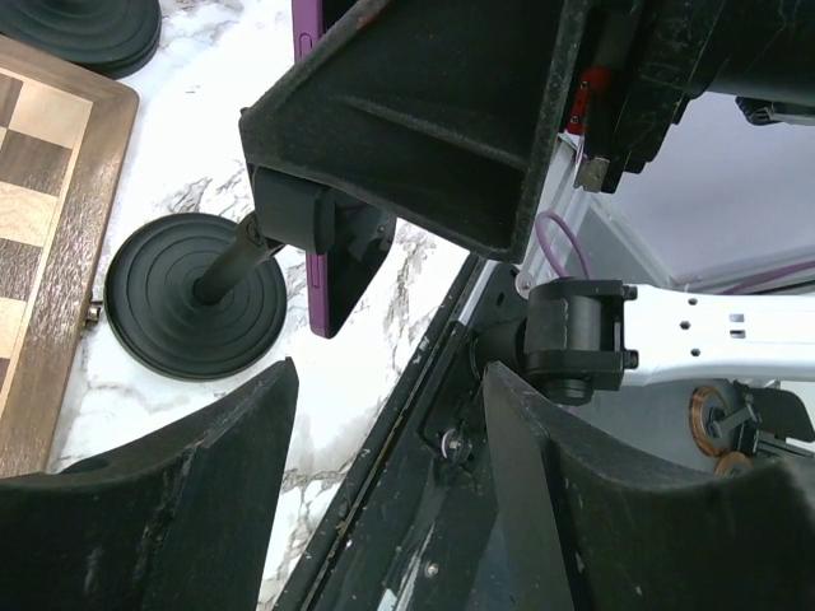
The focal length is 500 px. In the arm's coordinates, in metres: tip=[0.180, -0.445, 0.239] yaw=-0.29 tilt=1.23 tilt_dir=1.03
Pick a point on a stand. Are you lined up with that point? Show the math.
Stand: at (108, 37)
Where the gripper would land if lowered vertically: (210, 416)
Offset right in the image ≈ -0.094 m
Offset up in the image ≈ 0.234 m
Image right, in the arm's axes = (cos(yaw), sin(yaw)) = (cos(-0.29), sin(-0.29)) = (0.958, -0.286)
Image up, in the arm's axes = (-sin(yaw), cos(yaw)) = (0.286, 0.958)
Move = offset right × image right + offset up × image up = -0.094 × (0.958, -0.286) + 0.234 × (0.286, 0.958) = (-0.023, 0.251) m
Goal = tip + move = (0.180, -0.445) + (-0.023, 0.251) = (0.157, -0.194) m
Length of the move = √((-0.023)² + 0.251²) = 0.252 m
Lined up (within 0.02 m)? 0.252 ≥ 0.02, so no
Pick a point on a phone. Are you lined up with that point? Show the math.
Phone: at (340, 274)
Where the gripper would land if lowered vertically: (210, 416)
Offset right in the image ≈ -0.006 m, after correcting for the viewing angle (in raw pixels, the point is right of the landing spot)
Offset up in the image ≈ 0.038 m
Image right, in the arm's axes = (cos(yaw), sin(yaw)) = (cos(-0.29), sin(-0.29)) = (0.958, -0.286)
Image up, in the arm's axes = (-sin(yaw), cos(yaw)) = (0.286, 0.958)
Move = offset right × image right + offset up × image up = -0.006 × (0.958, -0.286) + 0.038 × (0.286, 0.958) = (0.005, 0.038) m
Goal = tip + move = (0.180, -0.445) + (0.005, 0.038) = (0.185, -0.407) m
Length of the move = √(0.005² + 0.038²) = 0.038 m
Lined up (within 0.02 m)? 0.038 ≥ 0.02, so no
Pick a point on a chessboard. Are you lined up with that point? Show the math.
Chessboard: at (66, 117)
Where the gripper would land if lowered vertically: (210, 416)
Offset right in the image ≈ -0.105 m
Offset up in the image ≈ 0.164 m
Image right, in the arm's axes = (cos(yaw), sin(yaw)) = (cos(-0.29), sin(-0.29)) = (0.958, -0.286)
Image up, in the arm's axes = (-sin(yaw), cos(yaw)) = (0.286, 0.958)
Move = offset right × image right + offset up × image up = -0.105 × (0.958, -0.286) + 0.164 × (0.286, 0.958) = (-0.054, 0.187) m
Goal = tip + move = (0.180, -0.445) + (-0.054, 0.187) = (0.126, -0.258) m
Length of the move = √((-0.054)² + 0.187²) = 0.195 m
Lined up (within 0.02 m)? 0.195 ≥ 0.02, so no
